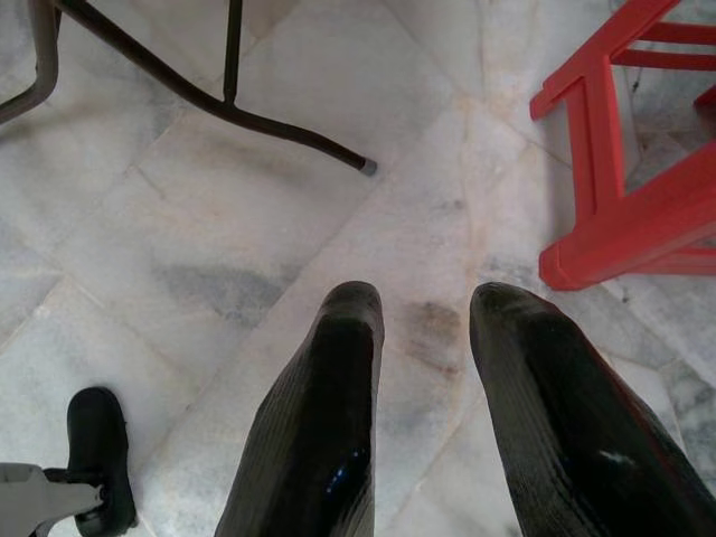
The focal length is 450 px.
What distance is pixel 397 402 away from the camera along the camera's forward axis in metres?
0.666

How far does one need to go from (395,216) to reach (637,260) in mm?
341

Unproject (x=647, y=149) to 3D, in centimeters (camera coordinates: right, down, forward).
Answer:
(49.7, -20.1, 78.3)

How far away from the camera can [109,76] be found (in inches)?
30.06

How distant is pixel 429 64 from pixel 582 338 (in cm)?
81.4

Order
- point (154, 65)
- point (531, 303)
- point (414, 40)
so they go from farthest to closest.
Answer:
point (414, 40)
point (154, 65)
point (531, 303)

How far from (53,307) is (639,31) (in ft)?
2.882

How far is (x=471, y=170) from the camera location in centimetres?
75.3

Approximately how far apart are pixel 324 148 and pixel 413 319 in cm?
28.9

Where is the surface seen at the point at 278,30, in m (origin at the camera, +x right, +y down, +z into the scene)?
(-0.147, -0.414, 0.795)

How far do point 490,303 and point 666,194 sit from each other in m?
0.510

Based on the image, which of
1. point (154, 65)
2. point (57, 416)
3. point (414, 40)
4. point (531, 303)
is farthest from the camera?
point (414, 40)

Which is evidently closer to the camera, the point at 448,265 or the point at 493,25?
the point at 448,265

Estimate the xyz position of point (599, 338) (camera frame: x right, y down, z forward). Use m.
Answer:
(0.374, 0.115, 0.708)

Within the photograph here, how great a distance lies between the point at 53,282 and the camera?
26.69 inches

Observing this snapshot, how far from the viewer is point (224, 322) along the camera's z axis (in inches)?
26.57

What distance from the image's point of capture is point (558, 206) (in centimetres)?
74.5

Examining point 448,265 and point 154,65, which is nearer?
point 154,65

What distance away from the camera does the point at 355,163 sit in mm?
703

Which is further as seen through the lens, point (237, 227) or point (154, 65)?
point (237, 227)

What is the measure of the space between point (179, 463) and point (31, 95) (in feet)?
1.735

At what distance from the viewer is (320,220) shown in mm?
721

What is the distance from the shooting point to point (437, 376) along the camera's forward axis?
0.676 m
